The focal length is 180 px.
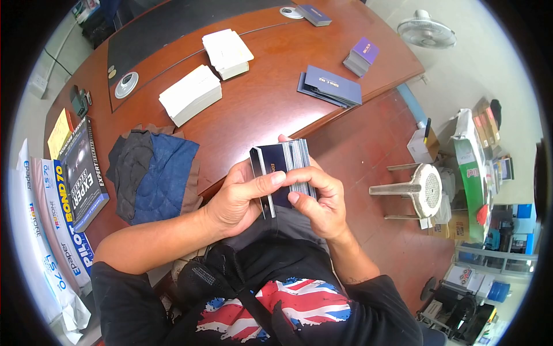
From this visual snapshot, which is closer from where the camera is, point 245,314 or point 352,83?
point 245,314

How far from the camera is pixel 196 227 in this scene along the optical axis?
0.205m

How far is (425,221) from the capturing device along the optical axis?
3.946 ft

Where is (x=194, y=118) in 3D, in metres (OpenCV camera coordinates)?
(-0.139, -0.104, 0.253)

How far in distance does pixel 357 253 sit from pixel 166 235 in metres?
0.309

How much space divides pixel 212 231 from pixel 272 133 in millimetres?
174

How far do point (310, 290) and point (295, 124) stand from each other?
274 mm

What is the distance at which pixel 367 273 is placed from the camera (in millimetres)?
293

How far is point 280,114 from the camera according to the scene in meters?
0.281

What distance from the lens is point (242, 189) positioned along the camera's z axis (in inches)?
7.50

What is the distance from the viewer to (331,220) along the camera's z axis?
0.212 metres

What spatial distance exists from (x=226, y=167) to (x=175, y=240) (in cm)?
13.2

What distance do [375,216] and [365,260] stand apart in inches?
41.36

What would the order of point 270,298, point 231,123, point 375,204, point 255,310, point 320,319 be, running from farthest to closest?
point 375,204, point 231,123, point 270,298, point 255,310, point 320,319

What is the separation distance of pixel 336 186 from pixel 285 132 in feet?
0.405

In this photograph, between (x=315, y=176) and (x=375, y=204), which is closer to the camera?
(x=315, y=176)

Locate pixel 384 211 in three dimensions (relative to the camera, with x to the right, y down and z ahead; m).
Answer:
(0.811, 0.227, 1.180)

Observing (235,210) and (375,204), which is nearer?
(235,210)

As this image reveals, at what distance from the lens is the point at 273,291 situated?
23.4 cm

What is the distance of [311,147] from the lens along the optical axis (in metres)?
1.118

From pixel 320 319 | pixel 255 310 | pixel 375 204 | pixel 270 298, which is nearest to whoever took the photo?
pixel 320 319

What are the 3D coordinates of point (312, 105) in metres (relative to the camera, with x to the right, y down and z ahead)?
(0.059, -0.136, 0.292)

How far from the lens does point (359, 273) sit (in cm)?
29.0
